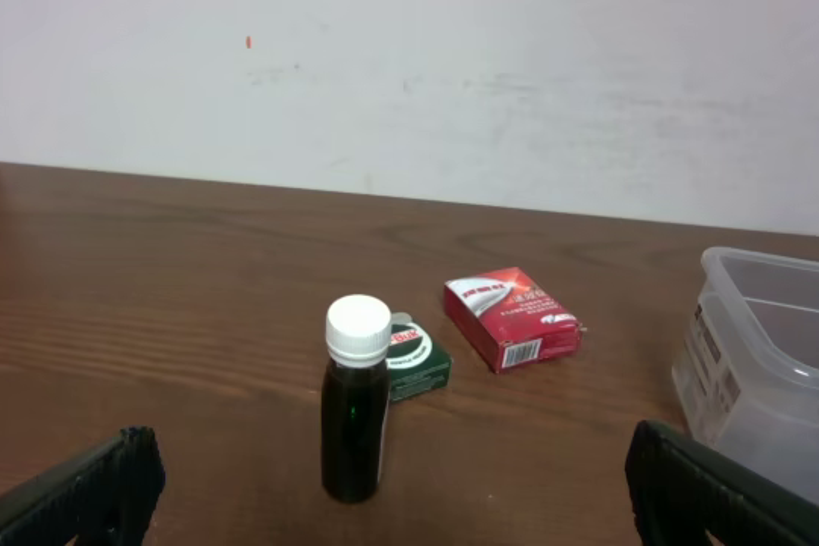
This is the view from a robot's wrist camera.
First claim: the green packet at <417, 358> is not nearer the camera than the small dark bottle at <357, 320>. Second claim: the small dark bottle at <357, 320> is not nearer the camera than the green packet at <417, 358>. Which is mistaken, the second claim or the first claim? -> The second claim.
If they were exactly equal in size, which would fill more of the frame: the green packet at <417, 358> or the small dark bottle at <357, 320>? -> The small dark bottle.
